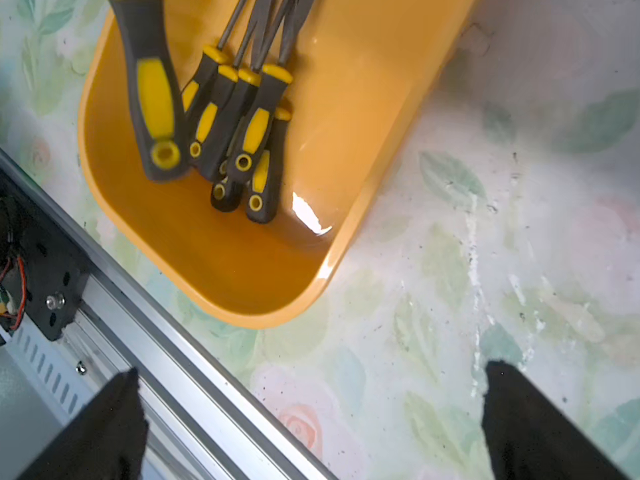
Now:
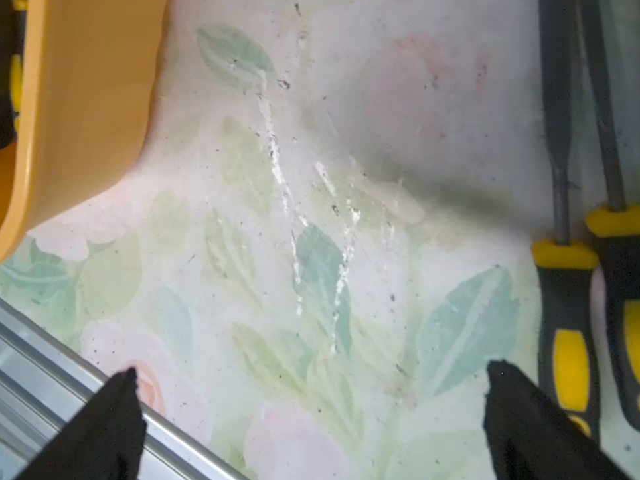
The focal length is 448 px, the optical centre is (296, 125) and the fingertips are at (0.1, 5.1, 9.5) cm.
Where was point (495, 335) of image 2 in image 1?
out of view
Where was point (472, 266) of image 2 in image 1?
out of view
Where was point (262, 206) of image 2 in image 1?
[454, 300]
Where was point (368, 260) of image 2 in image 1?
[546, 364]
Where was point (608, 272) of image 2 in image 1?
out of view
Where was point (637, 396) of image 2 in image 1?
out of view
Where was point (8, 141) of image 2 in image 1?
[235, 208]
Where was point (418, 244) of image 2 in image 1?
[595, 360]
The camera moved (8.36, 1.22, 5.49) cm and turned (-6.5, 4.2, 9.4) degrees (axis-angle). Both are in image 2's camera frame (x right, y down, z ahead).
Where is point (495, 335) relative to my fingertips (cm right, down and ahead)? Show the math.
In image 1: out of view, so can't triangulate
Depth by eye ≈ 14.9 cm
Right of the camera ≈ 6.6 cm
Down from the camera ≈ 6.5 cm
From the fingertips = (right, down, depth) - fingertips = (6.6, 6.5, 14.9) - (0.1, 5.1, 9.5) = (6.5, 1.4, 5.4) cm
Between the fingers? no
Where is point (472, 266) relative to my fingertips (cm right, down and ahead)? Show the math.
In image 1: out of view, so can't triangulate
Depth by eye ≈ 14.9 cm
Right of the camera ≈ 5.8 cm
Down from the camera ≈ 4.4 cm
From the fingertips = (right, down, depth) - fingertips = (5.8, 4.4, 14.9) - (0.1, 5.1, 9.5) = (5.7, -0.7, 5.4) cm
Between the fingers? no
